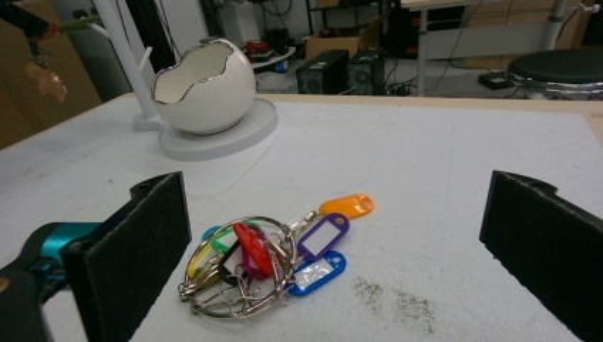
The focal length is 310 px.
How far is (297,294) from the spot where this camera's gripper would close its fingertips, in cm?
11.7

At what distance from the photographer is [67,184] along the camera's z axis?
1.248 feet

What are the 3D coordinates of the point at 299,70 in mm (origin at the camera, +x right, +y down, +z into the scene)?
(-11, -544, 1685)

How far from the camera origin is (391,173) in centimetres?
29.9

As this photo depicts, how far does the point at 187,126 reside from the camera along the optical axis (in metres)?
0.376

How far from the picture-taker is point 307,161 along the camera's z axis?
34.0 centimetres

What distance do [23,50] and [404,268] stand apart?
6.720 feet

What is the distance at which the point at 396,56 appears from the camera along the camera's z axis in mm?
2764

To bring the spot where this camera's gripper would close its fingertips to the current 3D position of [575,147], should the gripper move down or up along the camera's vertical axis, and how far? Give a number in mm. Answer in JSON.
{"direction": "up", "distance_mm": 28}

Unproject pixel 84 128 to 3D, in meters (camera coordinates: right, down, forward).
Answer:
(-0.380, -0.073, 0.537)

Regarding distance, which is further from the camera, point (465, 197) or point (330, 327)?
point (465, 197)

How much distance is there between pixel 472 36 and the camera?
5.853 feet

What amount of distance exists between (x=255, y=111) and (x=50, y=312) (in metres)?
0.312

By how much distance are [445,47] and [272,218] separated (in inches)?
73.65

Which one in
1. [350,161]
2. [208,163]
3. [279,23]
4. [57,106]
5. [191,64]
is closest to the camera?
[350,161]

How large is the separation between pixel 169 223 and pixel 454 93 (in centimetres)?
216.2

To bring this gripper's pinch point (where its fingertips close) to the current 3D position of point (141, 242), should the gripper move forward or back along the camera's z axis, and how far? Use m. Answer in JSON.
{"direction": "back", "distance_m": 0.046}

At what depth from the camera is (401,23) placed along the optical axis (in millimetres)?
2621

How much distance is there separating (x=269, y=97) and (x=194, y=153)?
243 millimetres

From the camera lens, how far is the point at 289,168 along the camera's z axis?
0.333 meters

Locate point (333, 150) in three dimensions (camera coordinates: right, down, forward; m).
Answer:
(0.036, -0.023, 0.351)

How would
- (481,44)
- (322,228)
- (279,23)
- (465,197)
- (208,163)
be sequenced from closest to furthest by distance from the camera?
(322,228) < (465,197) < (208,163) < (481,44) < (279,23)

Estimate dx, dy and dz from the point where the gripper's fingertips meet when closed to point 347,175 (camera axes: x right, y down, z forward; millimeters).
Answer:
(37, -1, 195)

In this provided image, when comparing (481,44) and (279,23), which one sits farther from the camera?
(279,23)

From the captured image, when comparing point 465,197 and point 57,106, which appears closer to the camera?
point 465,197

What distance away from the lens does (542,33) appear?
1.588 m

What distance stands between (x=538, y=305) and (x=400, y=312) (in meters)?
0.077
